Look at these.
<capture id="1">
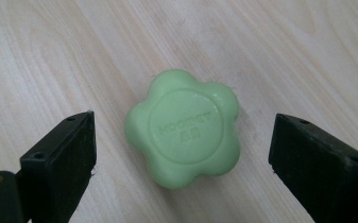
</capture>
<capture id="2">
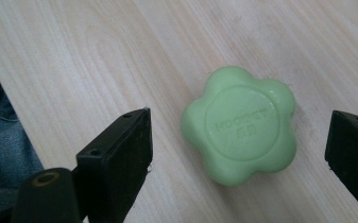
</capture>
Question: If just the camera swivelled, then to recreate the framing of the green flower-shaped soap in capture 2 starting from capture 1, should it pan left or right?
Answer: Left

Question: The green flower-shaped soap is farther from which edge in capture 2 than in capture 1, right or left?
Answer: Left

